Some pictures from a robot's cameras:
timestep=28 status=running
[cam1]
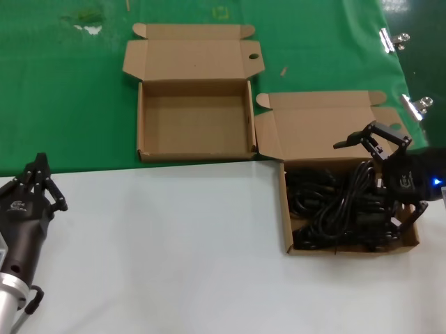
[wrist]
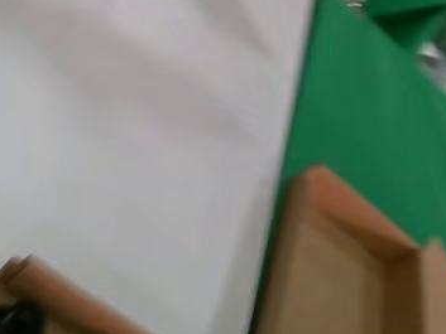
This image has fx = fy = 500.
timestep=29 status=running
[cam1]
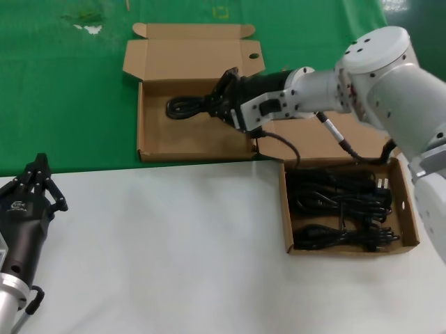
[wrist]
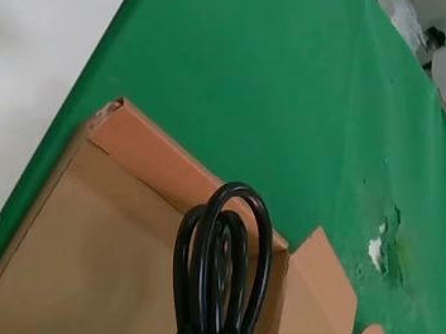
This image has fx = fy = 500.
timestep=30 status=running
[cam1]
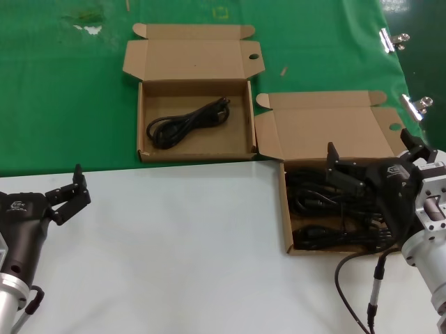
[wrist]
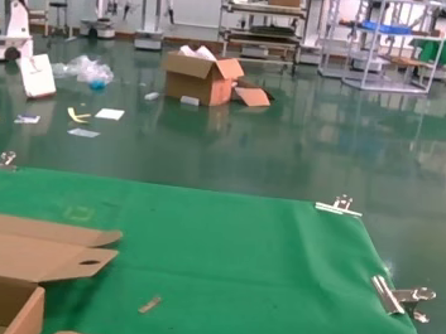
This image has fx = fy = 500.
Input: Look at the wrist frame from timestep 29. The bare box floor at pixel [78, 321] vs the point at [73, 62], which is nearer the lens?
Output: The bare box floor at pixel [78, 321]
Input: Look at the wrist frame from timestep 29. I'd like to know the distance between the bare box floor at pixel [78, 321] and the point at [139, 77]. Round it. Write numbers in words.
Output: Nineteen centimetres
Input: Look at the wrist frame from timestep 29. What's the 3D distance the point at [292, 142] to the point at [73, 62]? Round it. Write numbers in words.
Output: Twenty-six centimetres
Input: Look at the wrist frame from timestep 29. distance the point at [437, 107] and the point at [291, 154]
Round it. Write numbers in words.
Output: Forty-eight centimetres
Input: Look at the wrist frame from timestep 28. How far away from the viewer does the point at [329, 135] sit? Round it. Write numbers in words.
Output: Seventy-one centimetres
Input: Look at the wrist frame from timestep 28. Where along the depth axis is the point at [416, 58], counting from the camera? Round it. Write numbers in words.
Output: One hundred fifty-five centimetres
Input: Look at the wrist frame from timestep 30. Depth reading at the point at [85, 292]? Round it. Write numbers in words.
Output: Fifty-five centimetres
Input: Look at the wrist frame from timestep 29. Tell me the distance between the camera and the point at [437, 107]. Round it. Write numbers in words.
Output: Eighty-eight centimetres
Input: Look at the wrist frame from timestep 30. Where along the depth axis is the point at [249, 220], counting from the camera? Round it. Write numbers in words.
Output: Seventy-eight centimetres
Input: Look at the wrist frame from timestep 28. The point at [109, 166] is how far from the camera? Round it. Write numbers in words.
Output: Forty-four centimetres
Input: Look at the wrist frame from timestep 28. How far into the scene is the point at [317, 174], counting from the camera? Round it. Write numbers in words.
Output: Fifty-seven centimetres
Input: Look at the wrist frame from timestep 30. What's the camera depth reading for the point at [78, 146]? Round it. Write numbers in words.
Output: Three hundred seventeen centimetres
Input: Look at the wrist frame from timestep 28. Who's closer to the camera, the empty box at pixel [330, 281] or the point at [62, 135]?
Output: The point at [62, 135]
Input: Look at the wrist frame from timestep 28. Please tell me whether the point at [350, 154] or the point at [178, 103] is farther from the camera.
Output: The point at [350, 154]
